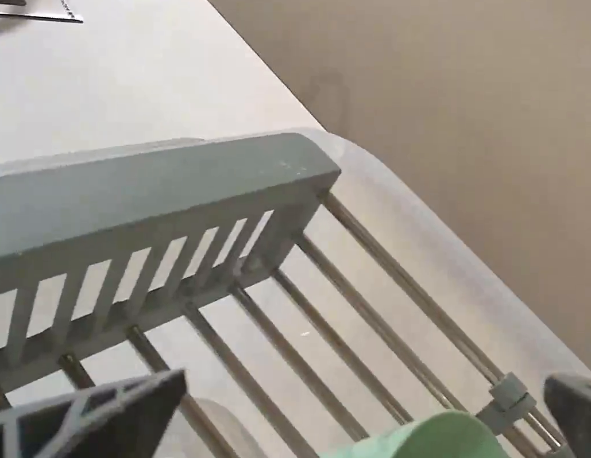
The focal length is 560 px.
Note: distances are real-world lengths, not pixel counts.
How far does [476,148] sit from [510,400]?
0.759 m

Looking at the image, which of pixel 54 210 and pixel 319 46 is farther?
pixel 319 46

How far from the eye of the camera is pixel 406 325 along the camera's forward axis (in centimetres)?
29.0

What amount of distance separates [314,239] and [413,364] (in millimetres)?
92

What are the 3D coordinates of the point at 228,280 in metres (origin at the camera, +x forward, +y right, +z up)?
(0.312, -0.038, -0.028)

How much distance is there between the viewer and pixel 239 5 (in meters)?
1.266

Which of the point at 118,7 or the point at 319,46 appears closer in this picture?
the point at 118,7

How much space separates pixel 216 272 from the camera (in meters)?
0.300

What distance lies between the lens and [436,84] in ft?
3.201

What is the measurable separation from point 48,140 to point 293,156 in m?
0.369

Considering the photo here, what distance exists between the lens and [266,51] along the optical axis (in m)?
1.240

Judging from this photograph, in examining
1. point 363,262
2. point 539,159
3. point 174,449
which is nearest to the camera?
point 363,262

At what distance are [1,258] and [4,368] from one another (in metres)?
0.072

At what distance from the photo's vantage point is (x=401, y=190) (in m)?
0.318

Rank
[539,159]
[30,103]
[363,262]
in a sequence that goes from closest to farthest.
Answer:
[363,262] → [30,103] → [539,159]

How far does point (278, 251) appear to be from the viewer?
0.324 m

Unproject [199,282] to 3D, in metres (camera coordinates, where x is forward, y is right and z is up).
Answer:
(0.286, -0.049, -0.027)

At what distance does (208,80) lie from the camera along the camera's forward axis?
2.594 ft

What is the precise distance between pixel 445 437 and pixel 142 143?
1.714 feet

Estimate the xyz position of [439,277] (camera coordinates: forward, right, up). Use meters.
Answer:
(0.287, 0.074, -0.026)

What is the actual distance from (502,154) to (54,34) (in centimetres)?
69.4

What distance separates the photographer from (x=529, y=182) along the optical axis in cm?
89.4
